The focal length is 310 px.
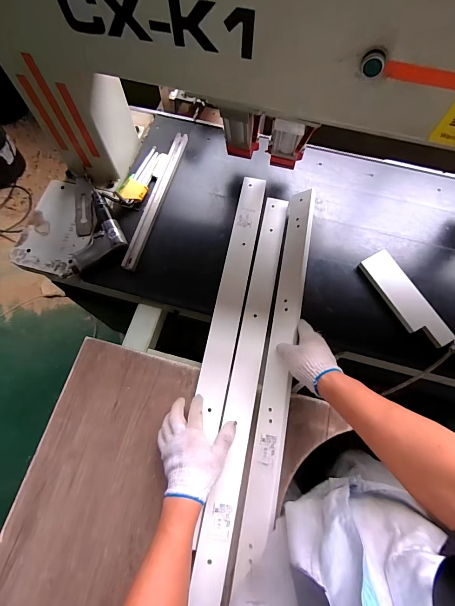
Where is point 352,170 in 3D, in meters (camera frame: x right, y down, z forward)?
(0.330, -0.347, 0.805)

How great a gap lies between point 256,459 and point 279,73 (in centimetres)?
66.3

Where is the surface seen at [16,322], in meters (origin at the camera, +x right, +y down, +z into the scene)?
(-1.002, 0.093, 1.456)

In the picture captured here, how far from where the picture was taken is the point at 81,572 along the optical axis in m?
0.516

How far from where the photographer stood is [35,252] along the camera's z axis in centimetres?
72.3

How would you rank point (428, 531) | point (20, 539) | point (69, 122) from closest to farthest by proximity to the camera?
point (428, 531) → point (20, 539) → point (69, 122)

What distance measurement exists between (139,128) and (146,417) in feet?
2.420

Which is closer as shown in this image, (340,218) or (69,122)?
(69,122)

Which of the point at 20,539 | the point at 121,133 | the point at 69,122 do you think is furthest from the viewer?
the point at 121,133

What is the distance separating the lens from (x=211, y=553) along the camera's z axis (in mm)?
508

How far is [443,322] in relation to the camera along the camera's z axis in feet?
2.124

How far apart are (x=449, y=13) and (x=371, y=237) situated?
17.38 inches

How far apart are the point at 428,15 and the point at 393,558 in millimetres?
576

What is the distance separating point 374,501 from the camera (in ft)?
1.371

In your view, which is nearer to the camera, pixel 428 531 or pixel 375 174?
pixel 428 531

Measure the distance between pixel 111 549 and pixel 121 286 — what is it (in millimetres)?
504

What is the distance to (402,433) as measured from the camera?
38.7 centimetres

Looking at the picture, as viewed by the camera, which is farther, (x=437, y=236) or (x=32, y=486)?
(x=437, y=236)

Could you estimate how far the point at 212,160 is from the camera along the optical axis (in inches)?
32.76

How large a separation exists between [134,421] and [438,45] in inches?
28.97

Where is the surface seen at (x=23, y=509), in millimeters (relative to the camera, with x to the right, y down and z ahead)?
(-370, 374, 552)

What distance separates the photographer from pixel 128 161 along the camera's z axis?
0.809 meters

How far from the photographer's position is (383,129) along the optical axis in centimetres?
49.2
